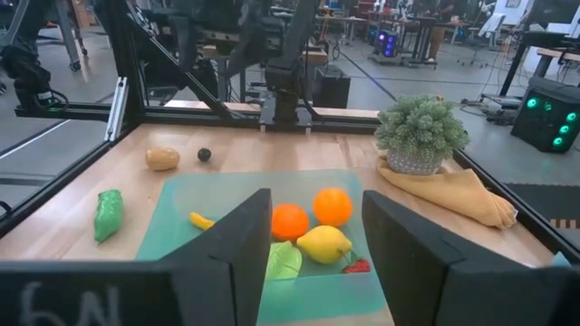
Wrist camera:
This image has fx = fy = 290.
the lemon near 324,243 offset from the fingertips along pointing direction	185 mm
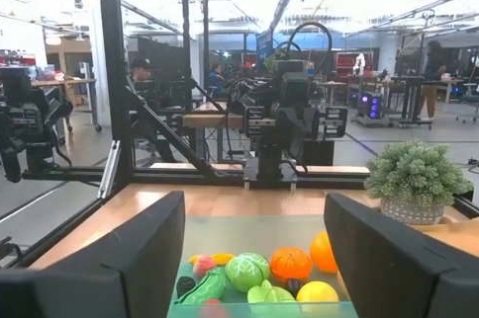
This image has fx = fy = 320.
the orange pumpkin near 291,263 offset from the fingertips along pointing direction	232 mm
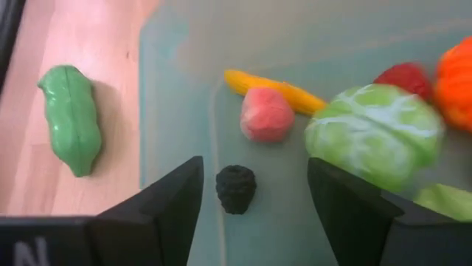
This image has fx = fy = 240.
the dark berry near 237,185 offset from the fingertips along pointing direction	14 mm
